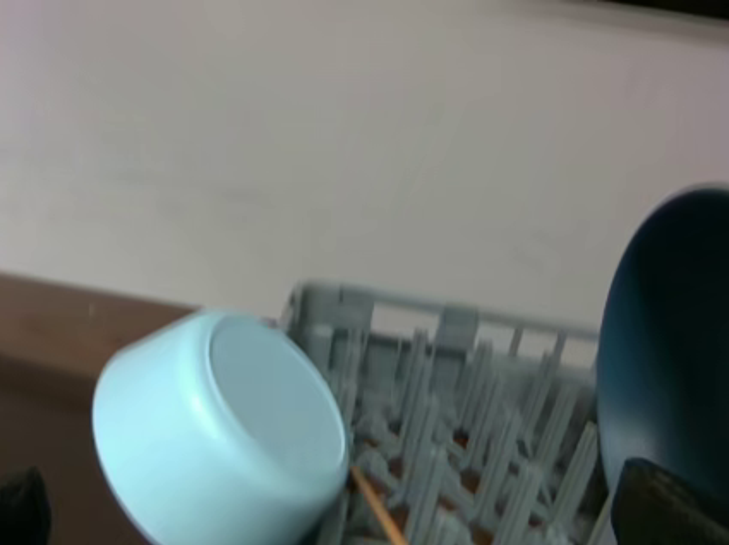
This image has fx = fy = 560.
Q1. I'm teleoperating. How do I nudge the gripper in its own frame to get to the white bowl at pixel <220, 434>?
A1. left by 0.040m, down by 0.053m, forward by 0.089m

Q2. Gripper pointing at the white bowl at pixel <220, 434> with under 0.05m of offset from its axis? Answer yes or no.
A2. no

